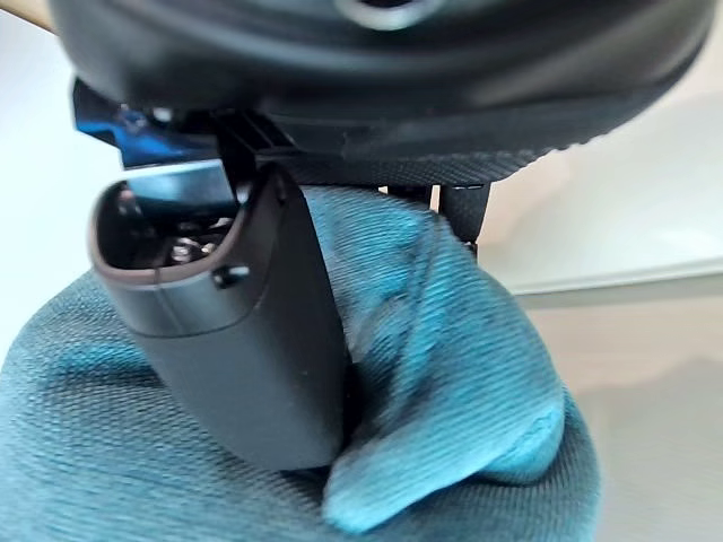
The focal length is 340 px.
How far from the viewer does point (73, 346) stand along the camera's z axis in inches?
2.87

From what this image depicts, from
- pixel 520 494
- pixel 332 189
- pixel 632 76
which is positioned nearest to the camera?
pixel 632 76

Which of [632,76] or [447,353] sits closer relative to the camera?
[632,76]

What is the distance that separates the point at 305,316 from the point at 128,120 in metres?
0.04

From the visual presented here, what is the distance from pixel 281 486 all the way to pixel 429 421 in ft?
0.10

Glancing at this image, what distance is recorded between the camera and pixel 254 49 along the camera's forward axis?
0.04 meters

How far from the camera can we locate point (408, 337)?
0.07m

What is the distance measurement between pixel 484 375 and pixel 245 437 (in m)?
0.05

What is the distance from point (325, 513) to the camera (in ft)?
0.21

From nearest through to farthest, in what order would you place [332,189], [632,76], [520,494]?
[632,76], [520,494], [332,189]

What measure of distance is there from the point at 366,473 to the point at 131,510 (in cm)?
4.7

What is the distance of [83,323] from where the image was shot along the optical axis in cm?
7.6

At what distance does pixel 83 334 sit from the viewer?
74 millimetres

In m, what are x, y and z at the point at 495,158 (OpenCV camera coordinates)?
(0.025, -0.023, 0.067)

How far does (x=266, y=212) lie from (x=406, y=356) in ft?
0.13

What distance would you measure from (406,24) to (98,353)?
0.276 ft

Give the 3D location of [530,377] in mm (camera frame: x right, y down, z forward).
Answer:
(34, 21, 72)

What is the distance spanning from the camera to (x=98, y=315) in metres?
0.08

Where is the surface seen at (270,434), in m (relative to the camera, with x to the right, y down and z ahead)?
(-0.018, 0.029, 0.062)

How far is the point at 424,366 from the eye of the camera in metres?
0.07

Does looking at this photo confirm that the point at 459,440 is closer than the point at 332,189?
Yes

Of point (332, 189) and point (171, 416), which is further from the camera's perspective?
point (332, 189)

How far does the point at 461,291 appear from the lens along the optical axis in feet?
0.25
